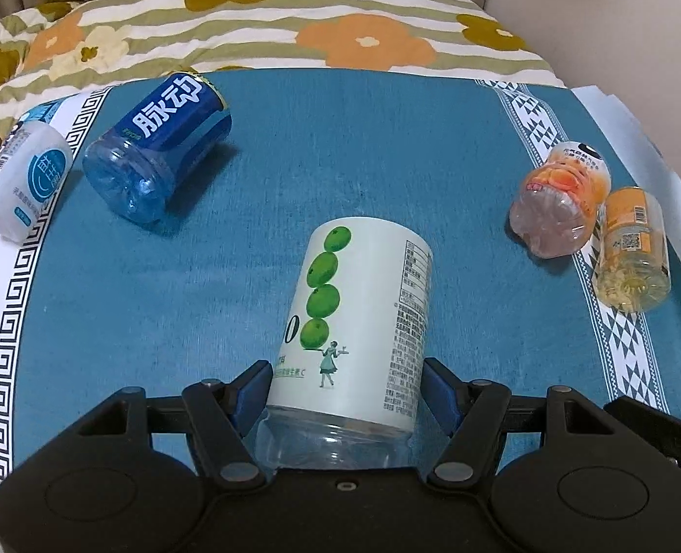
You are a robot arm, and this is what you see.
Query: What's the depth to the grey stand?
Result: I can't spot any grey stand.
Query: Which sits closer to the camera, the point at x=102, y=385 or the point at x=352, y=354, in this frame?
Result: Pretty sure it's the point at x=352, y=354.
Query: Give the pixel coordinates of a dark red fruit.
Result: I don't see the dark red fruit anywhere in the frame.
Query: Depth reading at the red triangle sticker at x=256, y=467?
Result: I'd need a view that shows the red triangle sticker, and this one doesn't.
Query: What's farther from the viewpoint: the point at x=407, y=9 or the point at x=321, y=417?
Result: It would be the point at x=407, y=9.
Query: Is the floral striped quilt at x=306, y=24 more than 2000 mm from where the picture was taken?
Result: No.
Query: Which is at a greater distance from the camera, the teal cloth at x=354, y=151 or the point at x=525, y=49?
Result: Probably the point at x=525, y=49.
